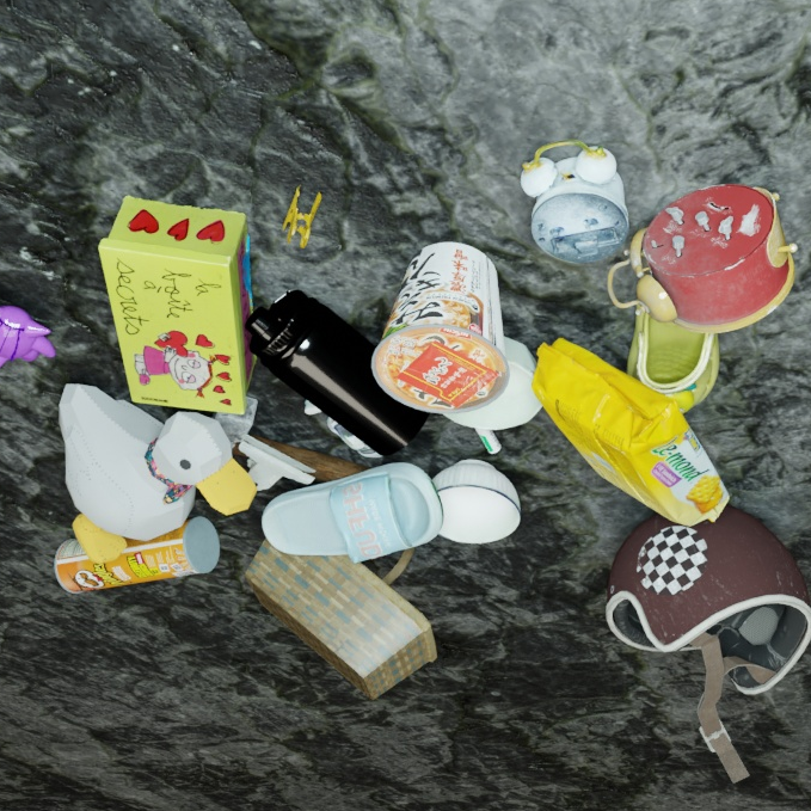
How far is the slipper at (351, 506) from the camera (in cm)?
126.7
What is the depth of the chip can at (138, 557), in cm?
147.3
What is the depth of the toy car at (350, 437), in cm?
125.3
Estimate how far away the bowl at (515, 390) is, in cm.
111.8
